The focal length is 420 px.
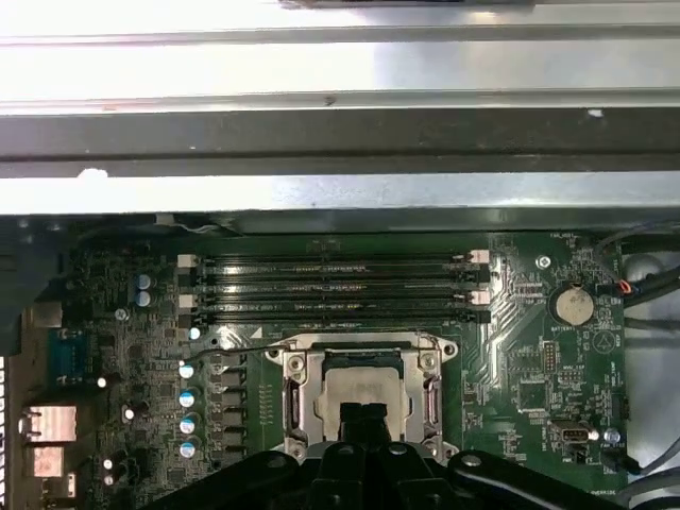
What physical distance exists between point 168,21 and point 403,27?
0.469 ft

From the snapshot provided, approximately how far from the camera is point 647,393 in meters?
0.239

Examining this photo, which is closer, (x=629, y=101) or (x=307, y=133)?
(x=307, y=133)

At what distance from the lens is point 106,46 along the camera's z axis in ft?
0.831

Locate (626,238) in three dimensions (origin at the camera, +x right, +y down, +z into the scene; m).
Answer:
(0.165, -0.012, 0.238)

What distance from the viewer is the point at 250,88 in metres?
0.253

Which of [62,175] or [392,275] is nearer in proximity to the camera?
[62,175]

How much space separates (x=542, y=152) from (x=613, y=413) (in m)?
0.210

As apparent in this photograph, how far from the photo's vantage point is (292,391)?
0.728ft

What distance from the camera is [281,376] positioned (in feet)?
0.738

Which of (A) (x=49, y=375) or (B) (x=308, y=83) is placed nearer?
(A) (x=49, y=375)

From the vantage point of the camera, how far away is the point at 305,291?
0.738 ft

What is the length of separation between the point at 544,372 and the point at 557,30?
20.3 cm

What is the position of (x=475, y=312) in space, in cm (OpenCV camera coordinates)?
(6.9, 2.6, 20.9)

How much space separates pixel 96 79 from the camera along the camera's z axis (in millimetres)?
252

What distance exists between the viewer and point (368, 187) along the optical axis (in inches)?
3.08

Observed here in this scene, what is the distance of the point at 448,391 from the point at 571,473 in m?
0.080
